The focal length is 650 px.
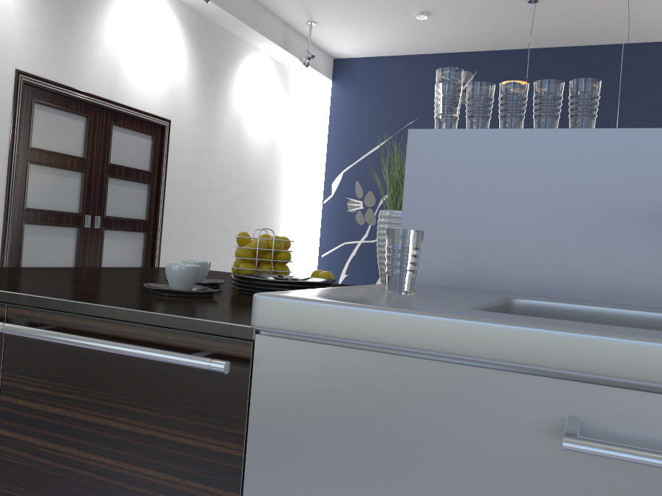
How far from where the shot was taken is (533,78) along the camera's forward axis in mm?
7706

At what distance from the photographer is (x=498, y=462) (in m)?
0.86

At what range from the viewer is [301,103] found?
8.63 m

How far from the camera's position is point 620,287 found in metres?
1.45

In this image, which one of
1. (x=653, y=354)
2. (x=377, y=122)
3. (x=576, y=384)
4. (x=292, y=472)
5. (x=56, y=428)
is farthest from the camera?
(x=377, y=122)

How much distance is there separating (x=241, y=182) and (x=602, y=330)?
6774 mm

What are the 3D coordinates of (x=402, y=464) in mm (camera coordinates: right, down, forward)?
(100, 301, 909)

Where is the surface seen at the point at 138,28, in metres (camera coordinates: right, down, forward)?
(-1.69, -1.93, 5.66)

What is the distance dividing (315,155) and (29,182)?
4883mm

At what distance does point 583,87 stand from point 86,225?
4.61m

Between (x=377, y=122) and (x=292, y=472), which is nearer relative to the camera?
(x=292, y=472)

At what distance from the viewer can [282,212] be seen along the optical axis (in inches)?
330

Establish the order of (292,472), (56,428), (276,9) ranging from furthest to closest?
(276,9) → (56,428) → (292,472)

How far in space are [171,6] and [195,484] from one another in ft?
19.0

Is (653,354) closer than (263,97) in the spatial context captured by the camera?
Yes

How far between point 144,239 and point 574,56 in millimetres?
5241

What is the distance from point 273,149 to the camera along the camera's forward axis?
26.3 ft

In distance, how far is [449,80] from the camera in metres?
1.63

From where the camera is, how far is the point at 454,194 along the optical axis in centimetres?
160

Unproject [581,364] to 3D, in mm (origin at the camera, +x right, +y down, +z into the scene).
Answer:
(305, 142, 798)

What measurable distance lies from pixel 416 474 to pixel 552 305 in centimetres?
64

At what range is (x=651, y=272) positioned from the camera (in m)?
1.43
